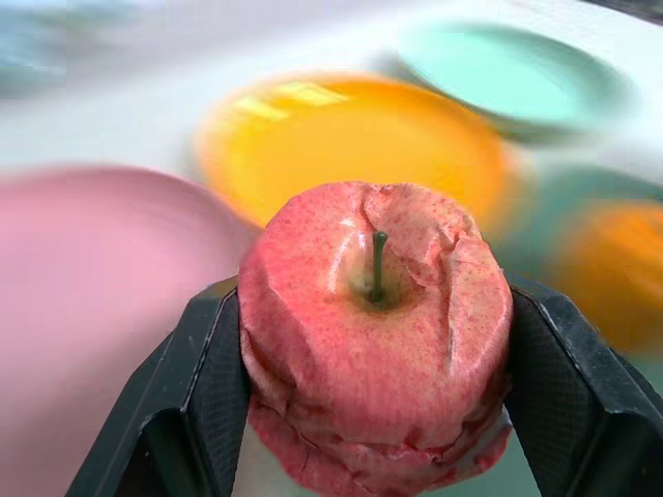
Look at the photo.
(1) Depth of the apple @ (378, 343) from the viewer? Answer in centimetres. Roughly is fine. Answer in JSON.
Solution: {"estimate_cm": 7}
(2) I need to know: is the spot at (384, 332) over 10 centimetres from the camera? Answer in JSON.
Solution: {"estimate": false}
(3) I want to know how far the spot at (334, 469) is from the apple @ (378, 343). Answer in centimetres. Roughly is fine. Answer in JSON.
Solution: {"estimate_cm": 3}
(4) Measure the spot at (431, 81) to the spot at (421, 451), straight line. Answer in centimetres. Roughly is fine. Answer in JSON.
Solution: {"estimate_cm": 36}
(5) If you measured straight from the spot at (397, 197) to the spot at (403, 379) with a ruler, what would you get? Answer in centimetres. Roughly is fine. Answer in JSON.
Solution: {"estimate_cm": 5}
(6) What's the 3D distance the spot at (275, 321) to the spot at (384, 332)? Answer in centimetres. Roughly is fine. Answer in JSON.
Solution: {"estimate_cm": 2}
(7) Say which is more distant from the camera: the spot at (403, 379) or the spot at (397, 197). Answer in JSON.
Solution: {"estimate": "spot at (397, 197)"}
